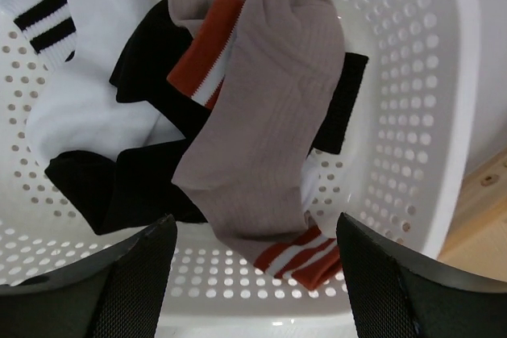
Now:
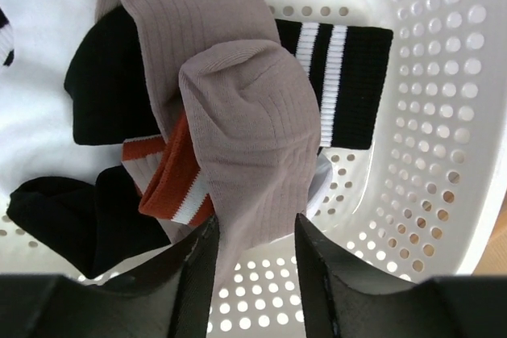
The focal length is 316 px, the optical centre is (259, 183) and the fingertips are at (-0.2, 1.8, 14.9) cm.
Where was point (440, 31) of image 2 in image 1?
[409, 57]
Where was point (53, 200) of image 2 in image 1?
[82, 166]
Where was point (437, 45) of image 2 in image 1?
[407, 68]
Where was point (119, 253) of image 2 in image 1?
[124, 219]
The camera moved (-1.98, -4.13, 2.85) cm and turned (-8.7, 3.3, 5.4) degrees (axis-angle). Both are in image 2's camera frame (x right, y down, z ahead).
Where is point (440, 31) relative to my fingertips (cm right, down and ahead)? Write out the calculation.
Match in image 1: (409, 57)
Lens distortion: small
Corrected for the turn = (409, 57) rotated by (8.7, -3.3, -5.4) degrees = (383, -12)
Disparity in x = 383 - 440 = -57 px
Pixels from centre = 383 - 259 = 124 px
Depth = (focal length * move right - pixels from centre * move ahead) / disparity = (316 * (-1.98) - 124 * 2.85) / (-57) = (-625.68 - 353.4) / (-57) = -979.08 / (-57) = 17.2 cm
Right of the camera ≈ 10.0 cm
Down from the camera ≈ -8.3 cm
From the fingertips = (right, down, depth) - fingertips = (10.0, -8.3, 17.2) - (-0.2, 1.8, 14.9) = (10.2, -10.1, 2.3) cm
Between the fingers? no
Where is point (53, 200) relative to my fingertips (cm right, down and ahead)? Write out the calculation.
Match in image 1: (82, 166)
Lens distortion: small
Corrected for the turn = (82, 166) rotated by (8.7, -3.3, -5.4) degrees = (51, 134)
Disparity in y = 134 - 200 = -66 px
Pixels from centre = 134 - 183 = -49 px
Depth = (focal length * move down - pixels from centre * move ahead) / disparity = (316 * (-4.13) - (-49) * 2.85) / (-66) = (-1305.08 - (-139.65)) / (-66) = -1165.43 / (-66) = 17.7 cm
Right of the camera ≈ -11.7 cm
Down from the camera ≈ 1.0 cm
From the fingertips = (right, down, depth) - fingertips = (-11.7, 1.0, 17.7) - (-0.2, 1.8, 14.9) = (-11.5, -0.8, 2.8) cm
Between the fingers? no
